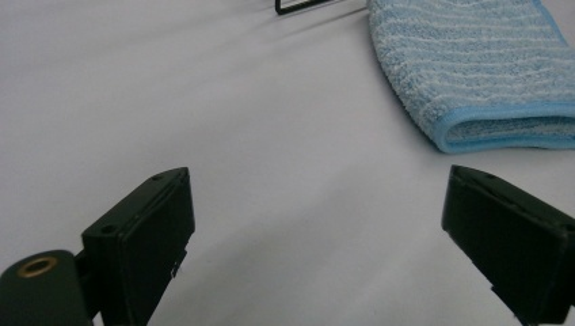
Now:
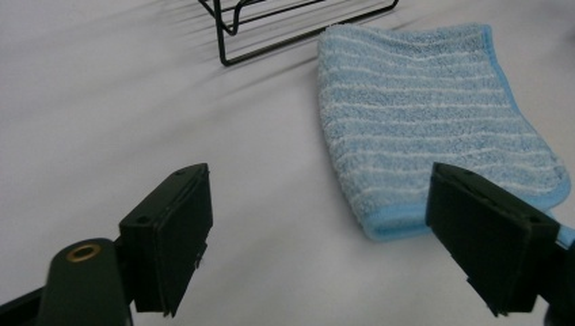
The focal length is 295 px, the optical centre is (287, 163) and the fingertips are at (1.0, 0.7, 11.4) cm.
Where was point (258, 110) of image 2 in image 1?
[316, 49]
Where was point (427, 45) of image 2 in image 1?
out of view
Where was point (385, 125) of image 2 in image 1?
[442, 54]
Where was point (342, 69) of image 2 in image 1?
[395, 7]
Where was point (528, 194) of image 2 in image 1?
out of view
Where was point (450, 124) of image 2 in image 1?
[504, 53]
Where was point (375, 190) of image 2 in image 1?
[446, 96]
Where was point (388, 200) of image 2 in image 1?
[460, 103]
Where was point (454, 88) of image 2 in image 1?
[502, 26]
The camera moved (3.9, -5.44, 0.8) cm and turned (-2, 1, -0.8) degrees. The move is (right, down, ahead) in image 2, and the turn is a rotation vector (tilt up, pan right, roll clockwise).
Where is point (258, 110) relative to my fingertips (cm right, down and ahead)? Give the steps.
Match in image 1: (316, 49)
Lens distortion: small
Corrected for the turn = (316, 49) rotated by (2, -1, 0.8) degrees = (313, 38)
Shift in y = 38 - 110 = -72 px
Pixels from centre = 38 - 163 = -125 px
Depth = (focal length * move down - pixels from centre * move ahead) / shift = (295 * (-5.44) - (-125) * 0.8) / (-72) = (-1604.8 - (-100)) / (-72) = -1504.8 / (-72) = 20.9 cm
Right of the camera = (x - centre x) * depth / focal length = (258 - 287) * 20.9 / 295 = -2.1 cm
Down from the camera = (y - centre y) * depth / focal length = (110 - 163) * 20.9 / 295 = -3.8 cm
From the fingertips = (right, down, depth) - fingertips = (-2.1, -3.8, 20.9) - (1.0, 0.7, 11.4) = (-3.1, -4.5, 9.5) cm
Between the fingers? no
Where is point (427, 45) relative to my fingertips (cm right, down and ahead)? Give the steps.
Match in image 1: out of view, so can't triangulate
Depth by eye: about 22.5 cm
Right of the camera = (x - centre x) * depth / focal length = (427 - 287) * 22.5 / 295 = 10.7 cm
Down from the camera = (y - centre y) * depth / focal length = (45 - 163) * 22.5 / 295 = -9.0 cm
From the fingertips = (right, down, depth) - fingertips = (10.7, -9.0, 22.5) - (1.0, 0.7, 11.4) = (9.7, -9.7, 11.1) cm
Between the fingers? no
